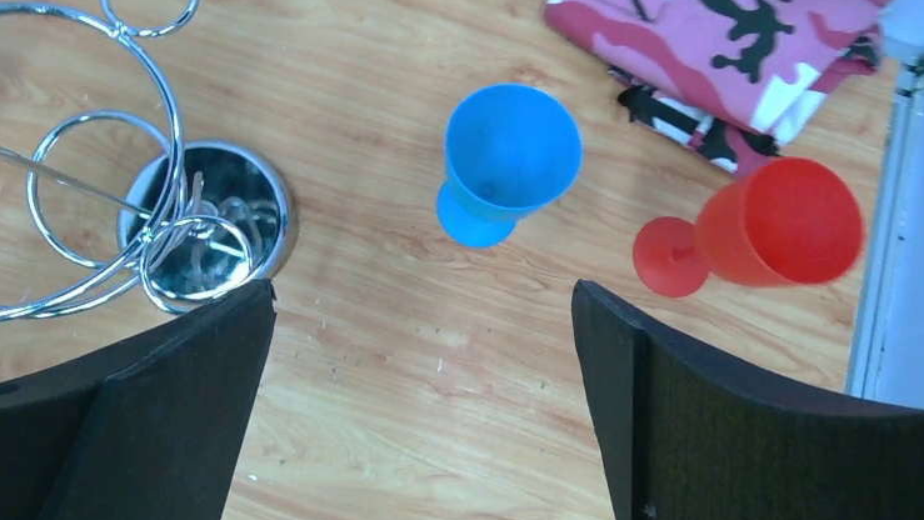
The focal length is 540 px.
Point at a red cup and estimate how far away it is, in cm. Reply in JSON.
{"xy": [773, 235], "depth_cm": 38.1}
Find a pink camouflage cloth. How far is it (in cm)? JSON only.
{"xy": [725, 14], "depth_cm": 45.8}
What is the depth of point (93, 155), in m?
0.474
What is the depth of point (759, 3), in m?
0.454
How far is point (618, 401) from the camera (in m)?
0.112
